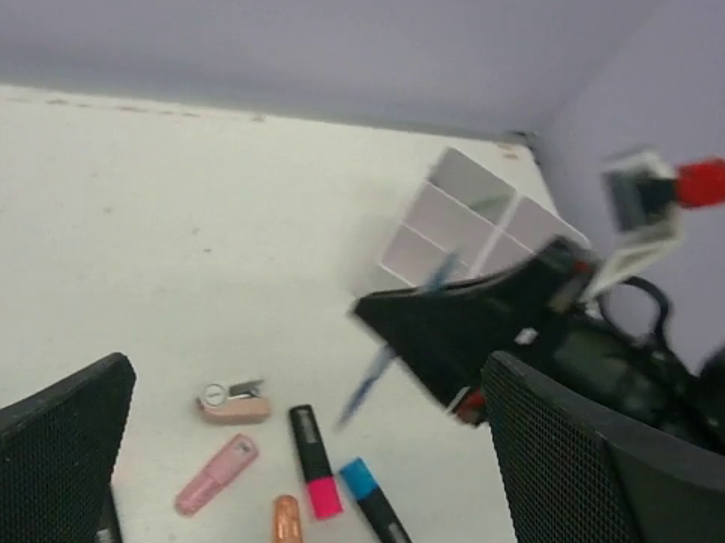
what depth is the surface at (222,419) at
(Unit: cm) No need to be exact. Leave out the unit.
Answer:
52
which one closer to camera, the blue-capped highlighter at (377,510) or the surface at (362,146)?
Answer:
blue-capped highlighter at (377,510)
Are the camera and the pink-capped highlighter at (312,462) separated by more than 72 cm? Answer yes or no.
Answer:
No
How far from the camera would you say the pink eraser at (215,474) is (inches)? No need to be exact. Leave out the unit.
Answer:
19
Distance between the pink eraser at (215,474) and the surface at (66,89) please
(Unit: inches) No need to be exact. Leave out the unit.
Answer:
18
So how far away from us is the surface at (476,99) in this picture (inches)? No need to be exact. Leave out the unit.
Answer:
35
